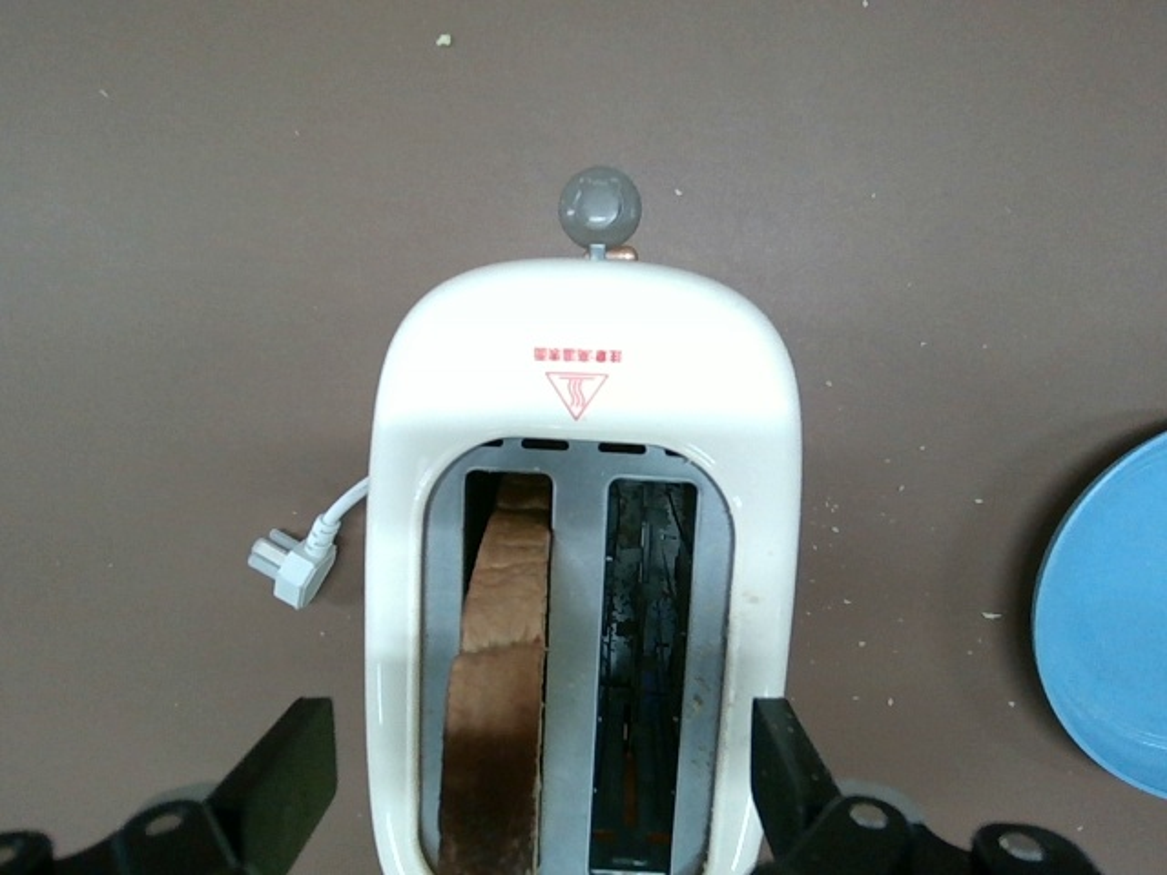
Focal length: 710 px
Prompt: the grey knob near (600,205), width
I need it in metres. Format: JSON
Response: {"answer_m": 0.024}

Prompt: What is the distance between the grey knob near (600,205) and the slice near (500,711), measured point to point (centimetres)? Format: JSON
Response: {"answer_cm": 13.9}

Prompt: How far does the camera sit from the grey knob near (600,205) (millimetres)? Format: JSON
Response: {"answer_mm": 203}

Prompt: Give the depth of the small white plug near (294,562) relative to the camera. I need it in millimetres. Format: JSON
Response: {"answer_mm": 348}

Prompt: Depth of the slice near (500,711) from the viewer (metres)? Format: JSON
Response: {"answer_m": 0.140}

